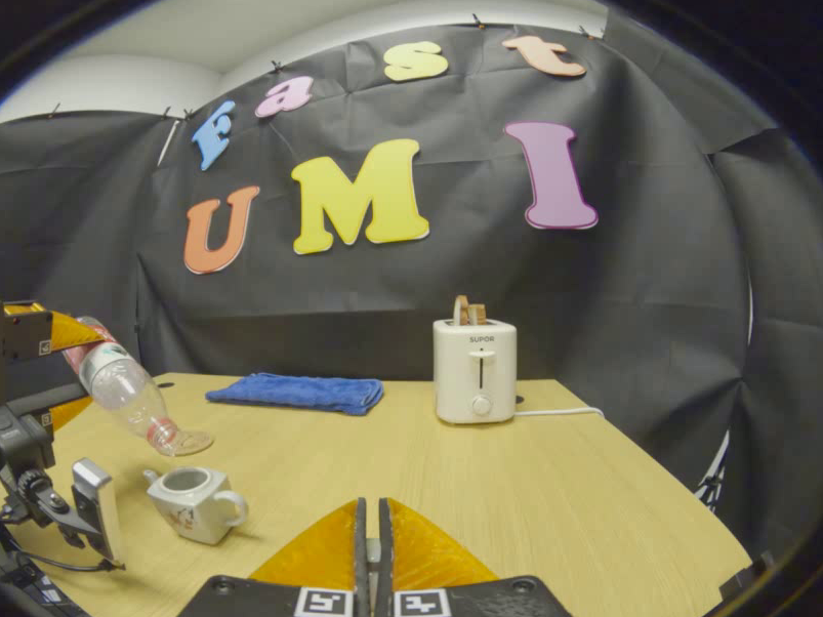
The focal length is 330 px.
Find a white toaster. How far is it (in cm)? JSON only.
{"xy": [471, 347], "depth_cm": 45.1}
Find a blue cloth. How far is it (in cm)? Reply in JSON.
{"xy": [330, 394], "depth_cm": 60.4}
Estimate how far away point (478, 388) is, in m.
0.460
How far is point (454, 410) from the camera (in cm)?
47.8
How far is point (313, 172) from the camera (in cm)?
75.1
